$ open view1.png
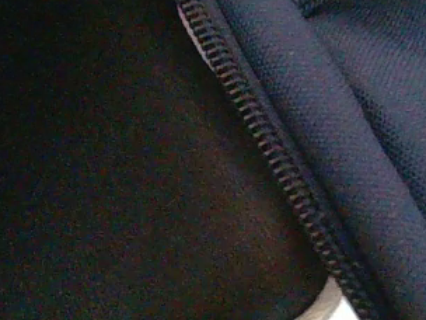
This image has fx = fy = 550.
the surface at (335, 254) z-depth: 84 mm.
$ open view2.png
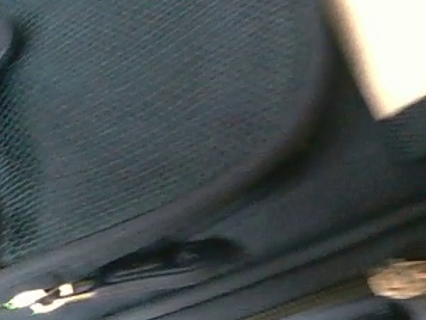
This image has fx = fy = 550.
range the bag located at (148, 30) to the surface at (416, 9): 70 mm.
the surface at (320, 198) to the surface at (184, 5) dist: 62 mm.
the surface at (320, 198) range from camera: 132 mm.
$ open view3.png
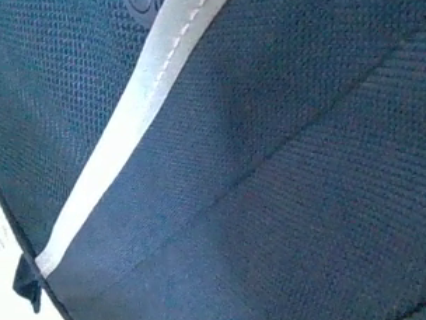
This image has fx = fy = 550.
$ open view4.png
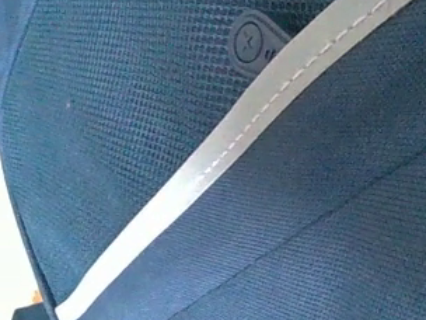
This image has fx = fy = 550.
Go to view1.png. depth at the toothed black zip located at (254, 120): 88 mm.
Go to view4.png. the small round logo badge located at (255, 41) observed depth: 124 mm.
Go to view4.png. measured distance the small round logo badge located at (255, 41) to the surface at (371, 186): 43 mm.
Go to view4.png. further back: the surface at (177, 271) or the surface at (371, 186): The surface at (177, 271).
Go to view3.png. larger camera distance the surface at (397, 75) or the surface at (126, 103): The surface at (126, 103).
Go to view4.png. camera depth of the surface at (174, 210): 155 mm.
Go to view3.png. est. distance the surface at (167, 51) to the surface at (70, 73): 37 mm.
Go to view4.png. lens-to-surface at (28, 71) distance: 216 mm.
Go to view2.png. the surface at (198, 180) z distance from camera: 132 mm.
